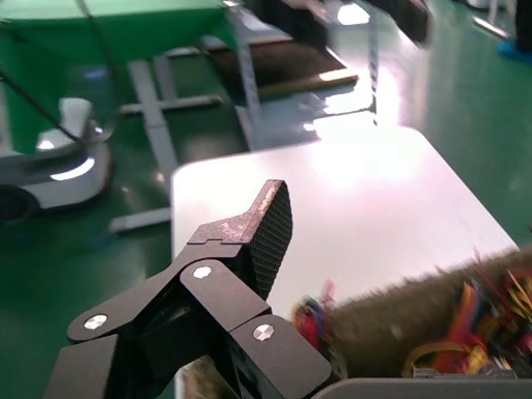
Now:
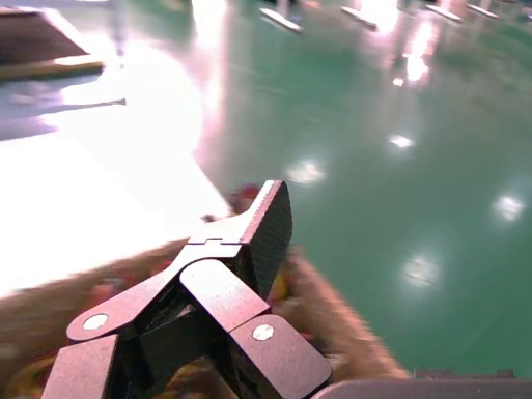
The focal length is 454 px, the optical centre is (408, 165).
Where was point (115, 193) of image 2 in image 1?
[388, 193]
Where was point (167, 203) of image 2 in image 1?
[431, 205]
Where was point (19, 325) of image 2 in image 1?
[397, 309]
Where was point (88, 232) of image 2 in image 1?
[372, 226]
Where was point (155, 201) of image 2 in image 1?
[420, 202]
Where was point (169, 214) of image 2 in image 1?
[434, 215]
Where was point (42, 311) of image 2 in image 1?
[412, 299]
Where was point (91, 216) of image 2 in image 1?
[372, 212]
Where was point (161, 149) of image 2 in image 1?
[418, 154]
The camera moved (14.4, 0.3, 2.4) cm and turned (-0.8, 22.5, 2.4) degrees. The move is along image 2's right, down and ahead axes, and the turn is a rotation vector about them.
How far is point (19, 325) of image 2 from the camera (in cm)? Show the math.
Same point in image 1: (397, 309)
Lens distortion: too large to triangulate
Depth by eye ≈ 34.9 cm
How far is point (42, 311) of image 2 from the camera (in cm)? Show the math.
Same point in image 1: (412, 299)
Lens distortion: too large to triangulate
Depth by eye ≈ 35.7 cm
